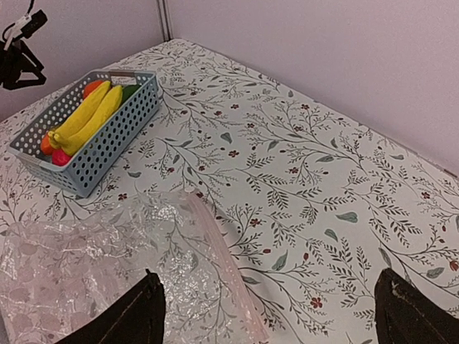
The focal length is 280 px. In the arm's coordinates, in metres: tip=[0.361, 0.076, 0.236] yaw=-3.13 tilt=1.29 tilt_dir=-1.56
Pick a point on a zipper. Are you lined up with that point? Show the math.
Zipper: at (227, 270)
Where the gripper would land if it went straight down: below the picture
Gap right in the picture ≈ -0.049 m
Gap up in the picture ≈ 0.103 m
Picture right, in the arm's axes = (cos(yaw), sin(yaw)) = (cos(-3.13), sin(-3.13)) = (-1.000, -0.012)
Picture up, in the arm's axes = (-sin(yaw), cos(yaw)) = (0.012, -1.000)
Move = gap right × picture right + gap up × picture up = -0.049 × (-1.000, -0.012) + 0.103 × (0.012, -1.000) = (0.050, -0.102) m
Goal = tip + move = (0.361, 0.076) + (0.050, -0.102) = (0.411, -0.026) m
Distance to move = √(0.050² + (-0.102)²) = 0.114 m
Lined up (within 0.02 m)? 0.114 ≥ 0.02, so no
